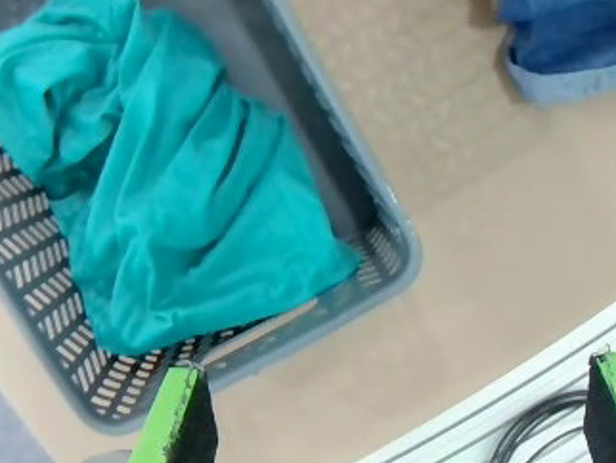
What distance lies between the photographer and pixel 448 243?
1.623ft

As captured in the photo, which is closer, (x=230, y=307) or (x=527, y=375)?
(x=230, y=307)

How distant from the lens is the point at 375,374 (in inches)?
20.32

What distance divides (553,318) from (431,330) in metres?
0.10

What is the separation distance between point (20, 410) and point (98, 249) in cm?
21.0

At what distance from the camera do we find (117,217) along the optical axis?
0.39 metres

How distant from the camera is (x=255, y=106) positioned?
1.429 feet

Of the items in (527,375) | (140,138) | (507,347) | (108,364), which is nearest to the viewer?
(140,138)

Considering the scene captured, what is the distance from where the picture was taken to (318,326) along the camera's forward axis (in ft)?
1.23

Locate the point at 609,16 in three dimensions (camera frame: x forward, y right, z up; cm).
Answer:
(40.8, 19.5, 13.7)

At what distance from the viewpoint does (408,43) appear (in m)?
0.46

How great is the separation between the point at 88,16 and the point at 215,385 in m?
0.22

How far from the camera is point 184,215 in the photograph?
1.287 feet

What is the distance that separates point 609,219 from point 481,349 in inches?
5.42

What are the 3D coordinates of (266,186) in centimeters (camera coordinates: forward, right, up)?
(42.1, -2.5, 2.7)

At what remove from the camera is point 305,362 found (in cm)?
51.4

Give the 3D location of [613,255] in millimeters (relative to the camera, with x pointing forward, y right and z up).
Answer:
(496, 230, -22)

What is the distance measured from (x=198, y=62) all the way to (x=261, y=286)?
139 millimetres

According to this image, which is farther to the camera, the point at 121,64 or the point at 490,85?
the point at 490,85

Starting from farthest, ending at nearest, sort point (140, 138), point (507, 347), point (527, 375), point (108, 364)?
point (527, 375) > point (507, 347) > point (108, 364) > point (140, 138)

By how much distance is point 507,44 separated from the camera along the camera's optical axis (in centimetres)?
46.2

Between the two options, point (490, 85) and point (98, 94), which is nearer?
point (98, 94)
